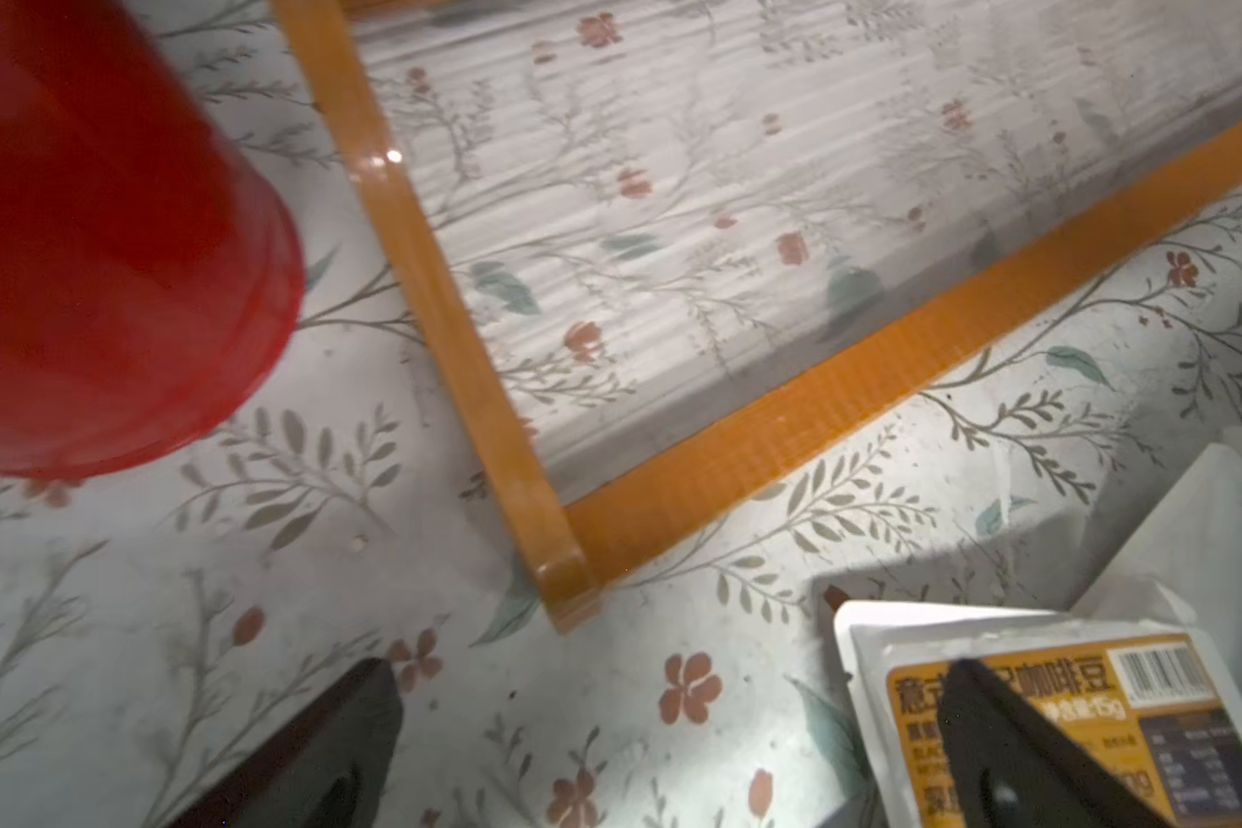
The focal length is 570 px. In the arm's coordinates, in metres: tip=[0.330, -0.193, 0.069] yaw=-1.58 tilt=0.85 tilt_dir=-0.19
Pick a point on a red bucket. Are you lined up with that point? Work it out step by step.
Red bucket: pixel (78, 250)
Where the gripper would land if lowered vertically: (620, 653)
Offset right in the picture ≈ -0.101 m
Offset up in the picture ≈ 0.063 m
Picture right, in the arm's axes = (cos(yaw), sin(yaw)) = (cos(-1.58), sin(-1.58)) = (-0.009, -1.000)
Picture up, in the arm's axes = (-sin(yaw), cos(yaw)) = (1.000, -0.009)
Move = offset right × picture right + offset up × picture up = -0.101 × (-0.009, -1.000) + 0.063 × (1.000, -0.009) = (0.064, 0.100) m
New position = tip + move = (0.330, -0.193) + (0.064, 0.100) = (0.394, -0.093) m
Distance to move = √(0.064² + 0.100²) = 0.119 m
Lined up (within 0.02 m)? 0.119 ≥ 0.02, so no
